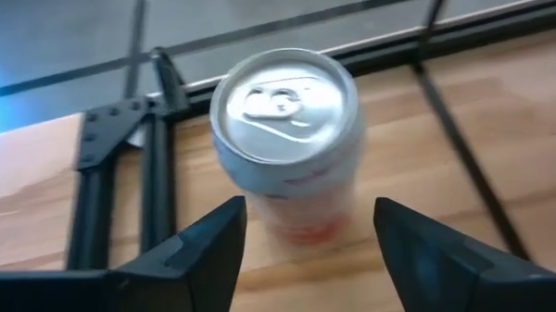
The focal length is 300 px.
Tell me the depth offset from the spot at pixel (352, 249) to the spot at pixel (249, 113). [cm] Approximately -8.5 cm
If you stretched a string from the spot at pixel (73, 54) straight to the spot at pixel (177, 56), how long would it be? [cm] Approximately 67.2 cm
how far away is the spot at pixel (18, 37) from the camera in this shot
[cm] Approximately 189.4 cm
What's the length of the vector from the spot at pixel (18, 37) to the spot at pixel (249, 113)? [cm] Approximately 250.9 cm
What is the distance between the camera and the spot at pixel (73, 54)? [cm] Approximately 173.6 cm
